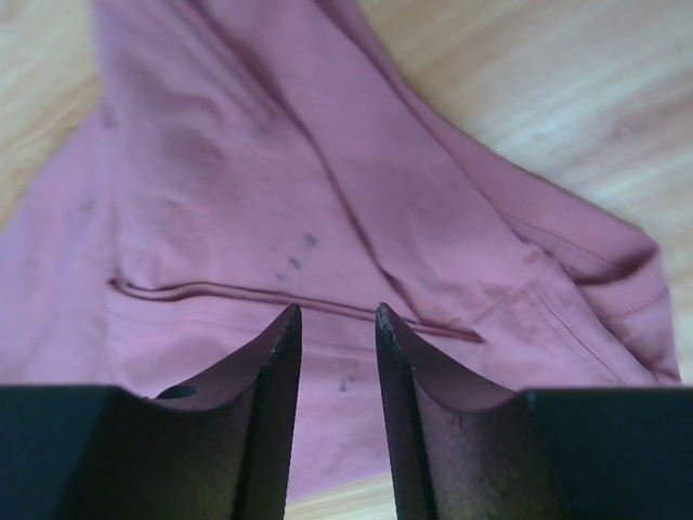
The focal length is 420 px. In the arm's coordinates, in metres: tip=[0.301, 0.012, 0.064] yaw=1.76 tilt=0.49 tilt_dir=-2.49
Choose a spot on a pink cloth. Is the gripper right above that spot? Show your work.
Pink cloth: at (258, 167)
Spot straight below the gripper: (363, 260)
Offset right in the picture ≈ -0.047 m
Offset up in the picture ≈ 0.041 m
Picture right, in the arm's axes = (cos(yaw), sin(yaw)) = (cos(1.76), sin(1.76)) = (-0.188, 0.982)
Picture up, in the arm's axes = (-sin(yaw), cos(yaw)) = (-0.982, -0.188)
Move = offset right * picture right + offset up * picture up = -0.047 * (-0.188, 0.982) + 0.041 * (-0.982, -0.188) = (-0.031, -0.054) m
Goal = tip + move = (0.301, 0.012) + (-0.031, -0.054) = (0.270, -0.042) m
Length of the move = sqrt((-0.031)^2 + (-0.054)^2) = 0.062 m
Lined up (within 0.02 m)? 0.062 >= 0.02, so no
